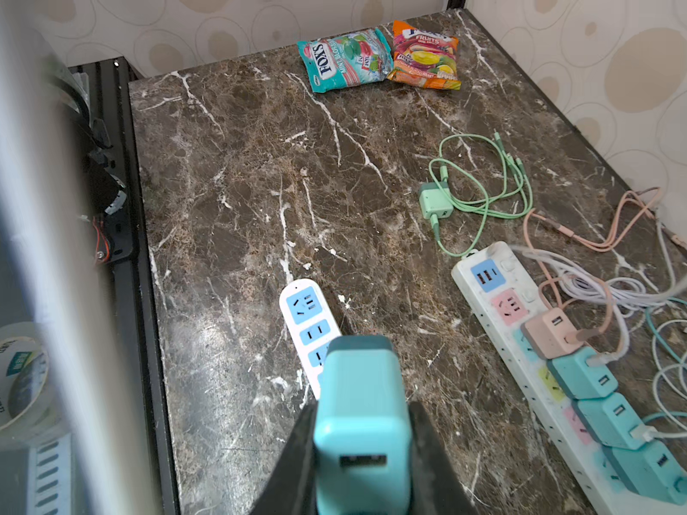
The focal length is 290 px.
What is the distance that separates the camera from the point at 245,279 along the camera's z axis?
389 mm

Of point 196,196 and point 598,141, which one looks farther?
point 598,141

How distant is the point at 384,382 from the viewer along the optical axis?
0.286 feet

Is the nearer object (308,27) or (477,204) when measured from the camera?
(477,204)

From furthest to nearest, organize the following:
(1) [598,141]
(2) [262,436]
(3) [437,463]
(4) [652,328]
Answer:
(1) [598,141]
(4) [652,328]
(2) [262,436]
(3) [437,463]

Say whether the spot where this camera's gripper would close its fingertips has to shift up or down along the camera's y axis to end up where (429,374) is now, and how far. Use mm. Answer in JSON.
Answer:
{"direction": "down", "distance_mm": 79}

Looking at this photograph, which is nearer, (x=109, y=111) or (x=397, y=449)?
(x=397, y=449)

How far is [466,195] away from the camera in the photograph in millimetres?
434

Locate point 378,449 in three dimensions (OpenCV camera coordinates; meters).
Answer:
(0.009, 0.046, 0.073)

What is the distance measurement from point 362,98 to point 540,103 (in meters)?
0.333

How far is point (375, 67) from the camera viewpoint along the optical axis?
0.515 m

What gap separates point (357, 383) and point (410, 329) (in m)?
0.284

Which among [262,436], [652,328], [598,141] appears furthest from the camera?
[598,141]

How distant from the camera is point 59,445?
0.319 m

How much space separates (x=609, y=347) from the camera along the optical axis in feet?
1.113

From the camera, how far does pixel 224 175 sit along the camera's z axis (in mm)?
457

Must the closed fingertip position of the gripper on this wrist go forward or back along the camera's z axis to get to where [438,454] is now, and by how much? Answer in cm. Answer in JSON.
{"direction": "back", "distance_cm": 2.6}

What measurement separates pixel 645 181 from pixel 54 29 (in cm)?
100.0

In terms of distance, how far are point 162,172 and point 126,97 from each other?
18.0cm

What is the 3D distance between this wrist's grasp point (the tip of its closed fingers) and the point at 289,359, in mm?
268

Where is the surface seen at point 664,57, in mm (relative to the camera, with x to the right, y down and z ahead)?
(457, -267, 374)

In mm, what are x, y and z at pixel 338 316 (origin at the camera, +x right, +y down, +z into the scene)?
(-5, 69, 365)

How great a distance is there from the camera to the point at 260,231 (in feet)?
1.363

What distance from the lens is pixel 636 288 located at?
359mm

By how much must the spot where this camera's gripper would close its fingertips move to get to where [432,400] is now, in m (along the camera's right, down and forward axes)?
(0.096, 0.103, 0.228)

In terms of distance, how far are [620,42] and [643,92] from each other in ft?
0.271

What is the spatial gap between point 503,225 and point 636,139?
0.275m
